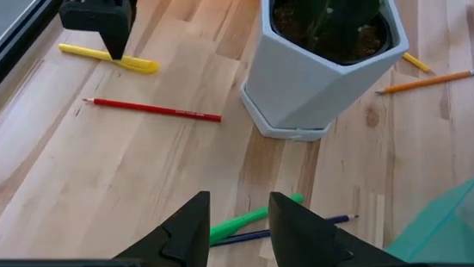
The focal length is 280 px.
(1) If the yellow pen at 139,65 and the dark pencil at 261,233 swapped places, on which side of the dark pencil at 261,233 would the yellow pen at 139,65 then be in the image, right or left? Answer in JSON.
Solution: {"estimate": "right"}
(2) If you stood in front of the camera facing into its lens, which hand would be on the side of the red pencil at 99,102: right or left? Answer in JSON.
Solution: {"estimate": "right"}
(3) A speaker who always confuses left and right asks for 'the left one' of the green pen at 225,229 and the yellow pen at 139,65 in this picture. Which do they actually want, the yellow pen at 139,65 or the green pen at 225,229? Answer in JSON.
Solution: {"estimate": "the green pen"}
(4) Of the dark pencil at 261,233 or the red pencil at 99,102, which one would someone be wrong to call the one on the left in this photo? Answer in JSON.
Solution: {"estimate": "the dark pencil"}
